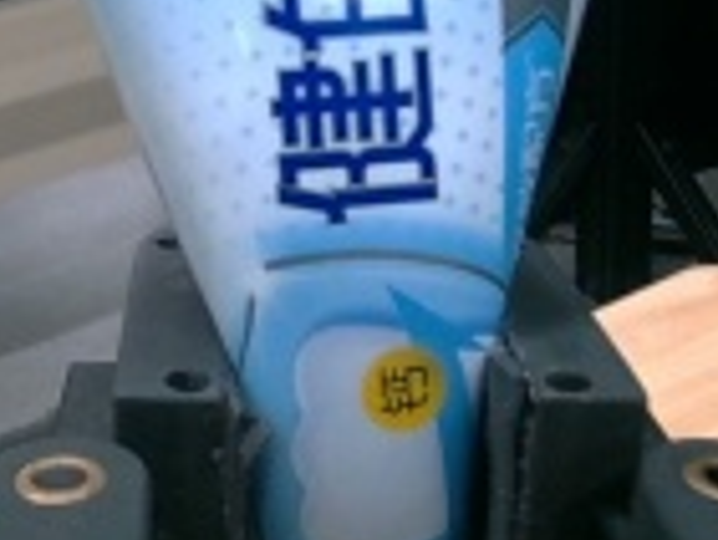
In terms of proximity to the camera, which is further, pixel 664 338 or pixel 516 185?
pixel 664 338

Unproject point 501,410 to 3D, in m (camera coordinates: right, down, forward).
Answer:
(0.010, 0.010, 0.085)

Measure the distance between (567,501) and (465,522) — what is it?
0.011m

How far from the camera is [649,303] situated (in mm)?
627

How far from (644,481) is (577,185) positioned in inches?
60.11

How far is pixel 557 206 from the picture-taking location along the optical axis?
1584mm

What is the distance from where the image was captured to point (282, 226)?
0.083 metres

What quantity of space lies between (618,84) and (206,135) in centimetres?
149.0

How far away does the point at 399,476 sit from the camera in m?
0.086

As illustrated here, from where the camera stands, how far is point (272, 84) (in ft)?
0.265

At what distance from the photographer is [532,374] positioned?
0.082m

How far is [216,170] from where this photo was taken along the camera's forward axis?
8.2 cm

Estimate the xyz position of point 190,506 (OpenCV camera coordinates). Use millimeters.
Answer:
(-12, 17, 79)

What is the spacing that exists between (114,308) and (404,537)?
69.96 inches

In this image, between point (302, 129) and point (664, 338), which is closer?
point (302, 129)

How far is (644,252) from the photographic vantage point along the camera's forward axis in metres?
1.581
